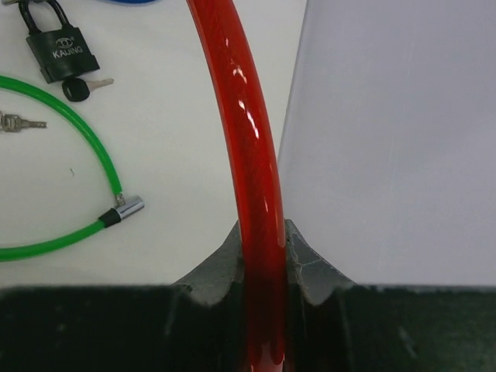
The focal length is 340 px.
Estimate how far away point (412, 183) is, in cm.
58.0
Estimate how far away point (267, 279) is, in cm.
10.0
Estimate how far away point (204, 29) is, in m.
0.096
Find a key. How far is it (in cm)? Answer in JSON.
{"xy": [77, 88], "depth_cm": 38.4}
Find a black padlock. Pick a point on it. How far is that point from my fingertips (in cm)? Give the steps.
Where the fingertips would meet: at (266, 224), depth ≈ 15.0 cm
Black padlock: at (58, 46), depth ≈ 35.0 cm
Forward = object depth − fingertip depth = 35.0 − 15.0 = 20.0 cm
Right of the fingertips ≈ -22.2 cm
Down from the fingertips ≈ -16.5 cm
Total distance = √(forward² + right² + down²) = √(20.0² + (-22.2)² + (-16.5)²) = 34.1 cm
